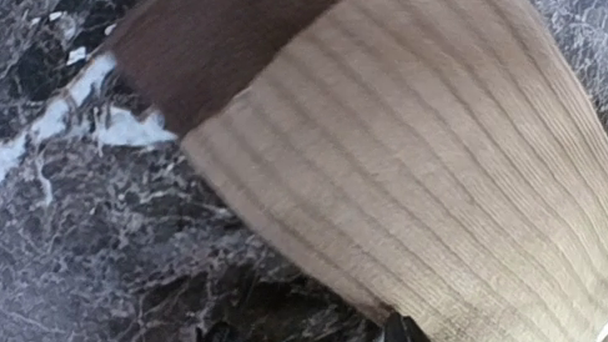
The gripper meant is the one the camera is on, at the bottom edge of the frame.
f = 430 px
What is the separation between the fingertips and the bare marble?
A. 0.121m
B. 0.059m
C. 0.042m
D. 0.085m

B

